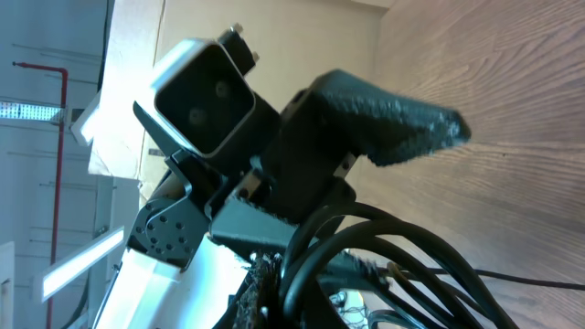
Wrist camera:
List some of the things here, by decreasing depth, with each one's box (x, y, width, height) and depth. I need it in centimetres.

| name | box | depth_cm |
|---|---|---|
| fluorescent ceiling light | [0, 101, 64, 21] | 300.4 |
| red pipe | [13, 62, 56, 267] | 300.3 |
| fluorescent ceiling light | [33, 227, 90, 75] | 291.6 |

